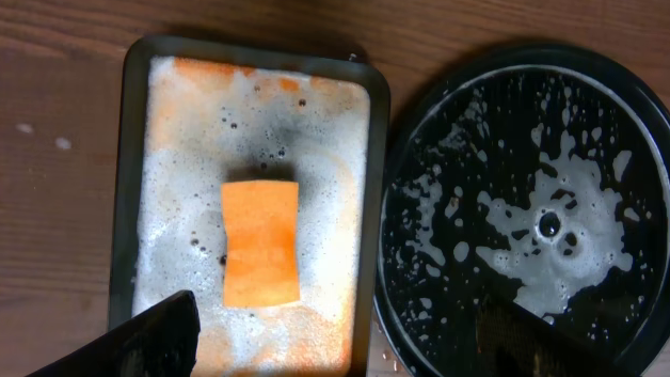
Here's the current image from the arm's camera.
Prompt: How far does the orange sponge seen at (260,242) sit from point (283,326) in cm?
Response: approx. 7.9cm

Prompt: How far does the rectangular foamy metal pan seen at (133,187) sit from point (656,129) in cm?
Response: approx. 47.7cm

Prompt: How far does point (376,186) sit from point (212,209) in cm?
Response: approx. 13.1cm

